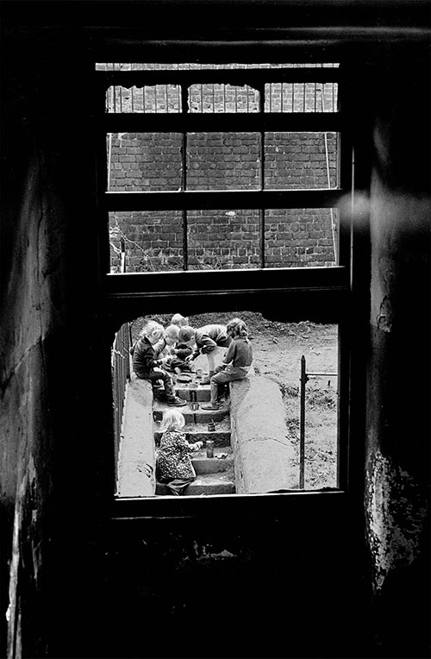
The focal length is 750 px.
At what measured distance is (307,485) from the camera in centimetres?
756

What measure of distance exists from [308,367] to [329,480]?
332 centimetres

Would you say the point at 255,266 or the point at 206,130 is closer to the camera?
the point at 206,130

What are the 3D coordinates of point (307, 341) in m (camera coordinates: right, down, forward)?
(1.53, 0.19, 12.41)

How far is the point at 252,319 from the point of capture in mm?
12961

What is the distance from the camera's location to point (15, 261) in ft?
9.16

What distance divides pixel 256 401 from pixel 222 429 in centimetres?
76

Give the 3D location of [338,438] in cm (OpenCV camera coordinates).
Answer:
(65, 58, 395)

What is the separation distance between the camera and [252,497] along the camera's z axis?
3818 mm

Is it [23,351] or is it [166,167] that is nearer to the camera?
[23,351]

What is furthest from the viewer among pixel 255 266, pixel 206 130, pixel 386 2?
pixel 255 266

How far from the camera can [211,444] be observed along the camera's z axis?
8406mm

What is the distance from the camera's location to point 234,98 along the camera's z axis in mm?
4504

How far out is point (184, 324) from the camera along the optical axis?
11.0m

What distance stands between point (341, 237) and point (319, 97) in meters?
1.18

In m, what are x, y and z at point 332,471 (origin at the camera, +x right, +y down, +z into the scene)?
(1.28, 1.55, 8.14)

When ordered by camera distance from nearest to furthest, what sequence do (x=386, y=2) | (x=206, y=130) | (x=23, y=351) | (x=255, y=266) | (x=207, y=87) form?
(x=386, y=2) → (x=23, y=351) → (x=206, y=130) → (x=207, y=87) → (x=255, y=266)

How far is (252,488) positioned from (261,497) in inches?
88.9

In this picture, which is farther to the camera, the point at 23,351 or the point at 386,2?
the point at 23,351

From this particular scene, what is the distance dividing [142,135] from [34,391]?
2.54m

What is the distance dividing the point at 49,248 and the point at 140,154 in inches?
48.4

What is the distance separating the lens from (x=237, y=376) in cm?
907

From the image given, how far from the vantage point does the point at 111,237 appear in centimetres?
648
